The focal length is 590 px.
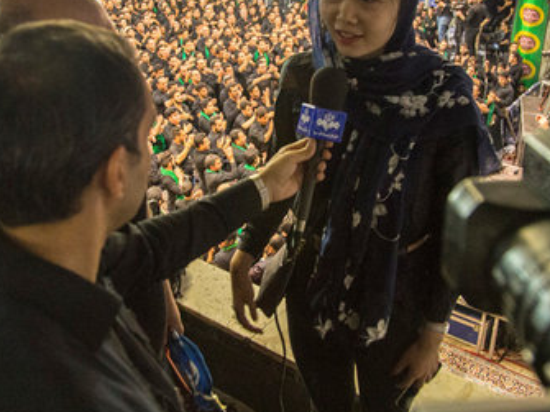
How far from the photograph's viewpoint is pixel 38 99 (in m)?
0.70

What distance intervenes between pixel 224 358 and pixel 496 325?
2.89 metres

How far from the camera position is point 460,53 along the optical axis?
10.4 metres

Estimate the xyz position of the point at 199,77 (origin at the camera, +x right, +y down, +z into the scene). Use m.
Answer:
(-1.04, -1.77, 8.02)

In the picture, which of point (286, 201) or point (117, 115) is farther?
point (286, 201)

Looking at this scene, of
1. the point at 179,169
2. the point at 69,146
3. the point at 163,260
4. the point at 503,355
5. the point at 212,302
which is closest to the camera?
the point at 69,146

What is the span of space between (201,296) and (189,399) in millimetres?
408

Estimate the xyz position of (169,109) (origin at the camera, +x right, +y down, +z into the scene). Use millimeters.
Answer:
(-1309, -1214, 7291)

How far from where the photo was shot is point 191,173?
6.19 meters

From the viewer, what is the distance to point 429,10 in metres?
11.9

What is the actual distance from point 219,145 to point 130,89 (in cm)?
575

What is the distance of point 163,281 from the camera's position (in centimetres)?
147

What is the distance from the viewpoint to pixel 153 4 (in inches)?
513

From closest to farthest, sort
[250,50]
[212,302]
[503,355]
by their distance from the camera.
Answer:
[212,302] < [503,355] < [250,50]

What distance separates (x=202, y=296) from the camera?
2309mm

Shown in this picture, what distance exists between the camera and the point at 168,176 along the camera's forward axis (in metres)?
5.65

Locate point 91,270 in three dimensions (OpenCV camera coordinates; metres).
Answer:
(-0.26, 0.09, 0.84)

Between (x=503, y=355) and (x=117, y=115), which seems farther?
(x=503, y=355)

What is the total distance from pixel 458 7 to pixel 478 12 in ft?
2.02

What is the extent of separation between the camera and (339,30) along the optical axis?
133 centimetres

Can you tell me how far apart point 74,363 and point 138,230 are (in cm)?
59

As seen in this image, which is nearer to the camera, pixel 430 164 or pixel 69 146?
pixel 69 146

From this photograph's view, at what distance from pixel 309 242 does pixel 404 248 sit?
26 cm
